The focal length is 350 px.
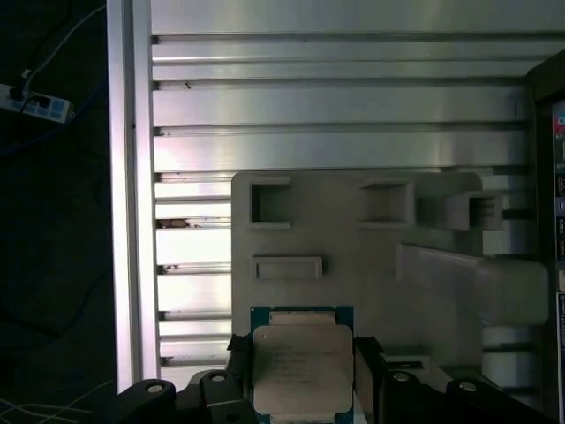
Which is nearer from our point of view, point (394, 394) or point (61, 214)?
point (394, 394)

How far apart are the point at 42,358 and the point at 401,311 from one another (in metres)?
1.24

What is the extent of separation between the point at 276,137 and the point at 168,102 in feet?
0.32

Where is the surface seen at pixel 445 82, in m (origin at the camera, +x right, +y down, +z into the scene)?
(0.144, -0.118, 0.307)

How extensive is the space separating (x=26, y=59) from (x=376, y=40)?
4.075ft

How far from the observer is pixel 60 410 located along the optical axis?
1.11 meters

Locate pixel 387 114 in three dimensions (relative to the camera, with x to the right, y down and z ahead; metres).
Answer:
(0.092, -0.089, 0.304)

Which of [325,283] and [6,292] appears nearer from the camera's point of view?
[325,283]

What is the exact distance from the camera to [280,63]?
0.992ft

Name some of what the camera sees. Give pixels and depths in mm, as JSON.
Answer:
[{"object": "grey tray", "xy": [353, 266], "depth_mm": 298}]

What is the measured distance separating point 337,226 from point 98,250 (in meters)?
1.02

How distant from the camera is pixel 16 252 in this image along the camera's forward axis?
108.7 cm

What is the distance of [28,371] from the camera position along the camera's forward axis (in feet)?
3.62

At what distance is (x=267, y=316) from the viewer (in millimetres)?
153

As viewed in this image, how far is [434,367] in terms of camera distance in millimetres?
300

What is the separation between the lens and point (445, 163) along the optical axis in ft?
1.00

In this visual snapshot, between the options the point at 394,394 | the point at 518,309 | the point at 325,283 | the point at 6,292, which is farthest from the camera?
the point at 6,292

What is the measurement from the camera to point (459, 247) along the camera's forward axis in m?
0.30
